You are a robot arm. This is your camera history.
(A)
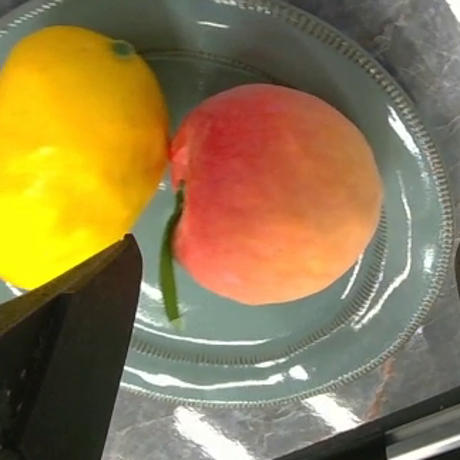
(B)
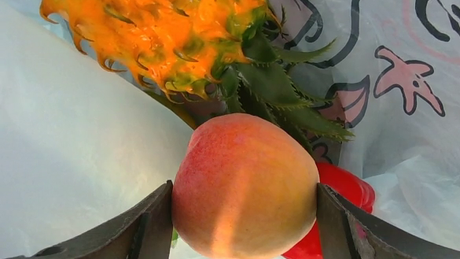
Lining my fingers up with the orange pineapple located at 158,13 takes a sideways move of 36 mm left.
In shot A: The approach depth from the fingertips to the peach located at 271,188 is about 17 mm.
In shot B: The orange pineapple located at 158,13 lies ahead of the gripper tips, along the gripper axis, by 45 mm.
